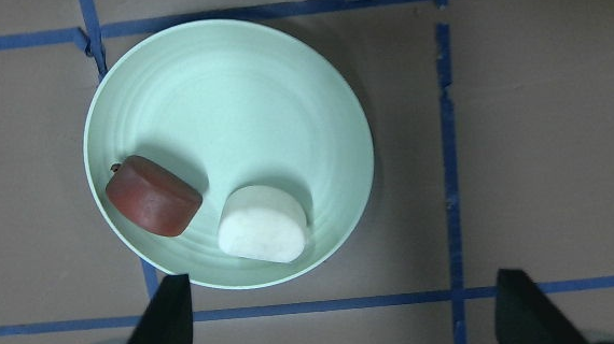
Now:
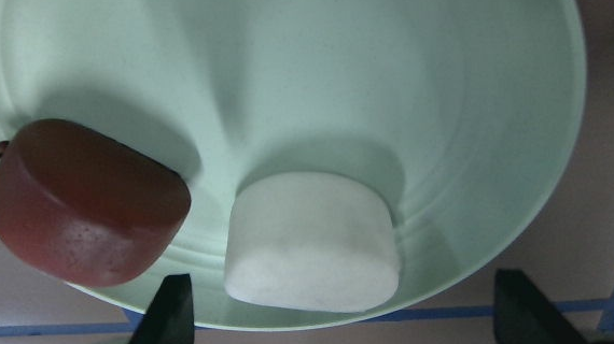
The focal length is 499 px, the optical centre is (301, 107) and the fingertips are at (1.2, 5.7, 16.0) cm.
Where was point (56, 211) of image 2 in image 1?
[144, 186]
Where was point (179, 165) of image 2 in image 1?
[197, 185]
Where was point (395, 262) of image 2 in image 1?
[303, 230]
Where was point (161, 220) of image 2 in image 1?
[189, 199]
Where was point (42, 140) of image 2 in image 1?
[137, 161]
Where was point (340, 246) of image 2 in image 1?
[272, 210]
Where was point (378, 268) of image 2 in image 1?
[292, 225]
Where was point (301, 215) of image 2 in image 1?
[255, 198]
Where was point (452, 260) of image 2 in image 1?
[337, 237]
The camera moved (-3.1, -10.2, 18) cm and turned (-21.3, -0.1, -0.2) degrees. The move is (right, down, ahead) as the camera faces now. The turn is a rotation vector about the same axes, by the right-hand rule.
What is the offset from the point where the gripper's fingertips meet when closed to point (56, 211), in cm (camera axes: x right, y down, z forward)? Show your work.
In image 1: (144, 186)
Lens distortion: small
With the camera's turn undone = (144, 186) rotated by (21.3, 0.1, 0.2) degrees = (143, -2)
Disparity in y = -2 - 211 = -213 px
Pixels from centre = -2 - 107 = -109 px
Depth = (focal length × move down - pixels from centre × move ahead) / disparity = (499 × (-10.2) - (-109) × 18) / (-213) = (-5089.8 - (-1962)) / (-213) = -3127.8 / (-213) = 14.7 cm
Right of the camera = (x - centre x) × depth / focal length = (56 - 301) × 14.7 / 499 = -7.2 cm
Down from the camera = (y - centre y) × depth / focal length = (211 - 107) × 14.7 / 499 = 3.1 cm
From the fingertips = (right, down, depth) - fingertips = (-7.2, 3.1, 14.7) - (1.2, 5.7, 16.0) = (-8.4, -2.6, -1.3) cm
If I closed now, would that point be between the fingertips? no
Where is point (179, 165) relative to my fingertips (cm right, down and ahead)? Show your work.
In image 1: (197, 185)
Lens distortion: small
With the camera's turn undone = (197, 185) rotated by (21.3, 0.1, 0.2) degrees = (197, -3)
Disparity in y = -3 - 165 = -168 px
Pixels from centre = -3 - 107 = -110 px
Depth = (focal length × move down - pixels from centre × move ahead) / disparity = (499 × (-10.2) - (-110) × 18) / (-168) = (-5089.8 - (-1980)) / (-168) = -3109.8 / (-168) = 18.5 cm
Right of the camera = (x - centre x) × depth / focal length = (179 - 301) × 18.5 / 499 = -4.5 cm
Down from the camera = (y - centre y) × depth / focal length = (165 - 107) × 18.5 / 499 = 2.2 cm
From the fingertips = (right, down, depth) - fingertips = (-4.5, 2.2, 18.5) - (1.2, 5.7, 16.0) = (-5.7, -3.5, 2.5) cm
If I closed now, would that point be between the fingertips? no
